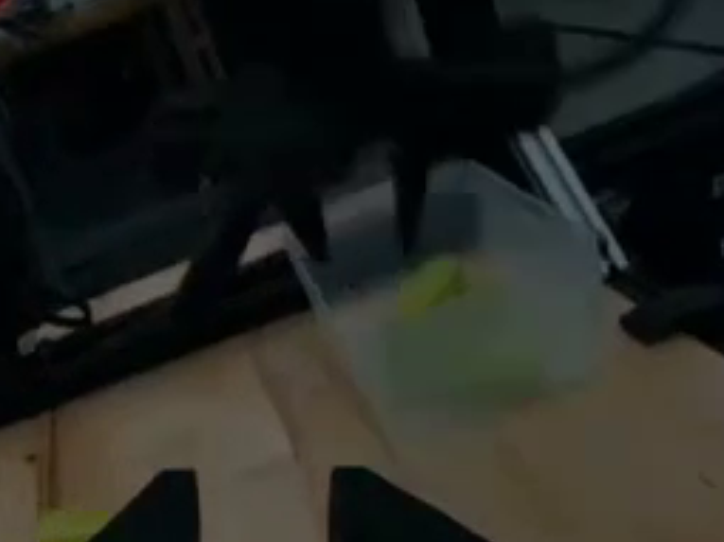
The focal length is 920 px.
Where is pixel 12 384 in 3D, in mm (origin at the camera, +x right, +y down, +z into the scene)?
(-236, 76, 590)

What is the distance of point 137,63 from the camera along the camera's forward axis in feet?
9.70

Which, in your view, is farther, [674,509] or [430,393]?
[430,393]

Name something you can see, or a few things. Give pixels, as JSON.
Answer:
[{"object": "clear tray", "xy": [518, 256]}]

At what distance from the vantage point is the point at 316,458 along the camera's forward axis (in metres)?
0.46

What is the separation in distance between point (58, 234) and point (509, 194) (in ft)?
8.60

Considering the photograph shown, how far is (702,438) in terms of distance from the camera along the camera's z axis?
0.40 m

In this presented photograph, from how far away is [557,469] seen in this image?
0.41 meters

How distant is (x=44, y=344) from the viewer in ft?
2.08

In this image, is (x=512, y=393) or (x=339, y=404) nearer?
(x=512, y=393)

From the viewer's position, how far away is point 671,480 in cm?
38.2

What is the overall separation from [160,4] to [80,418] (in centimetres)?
210.8

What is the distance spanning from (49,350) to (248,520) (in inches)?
10.53

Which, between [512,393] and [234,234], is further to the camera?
[234,234]

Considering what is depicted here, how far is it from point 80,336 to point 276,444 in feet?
0.73

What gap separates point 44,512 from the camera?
0.48 m

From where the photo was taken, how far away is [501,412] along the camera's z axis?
0.46 m

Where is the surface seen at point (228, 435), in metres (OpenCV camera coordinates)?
(-0.074, 0.091, 0.502)
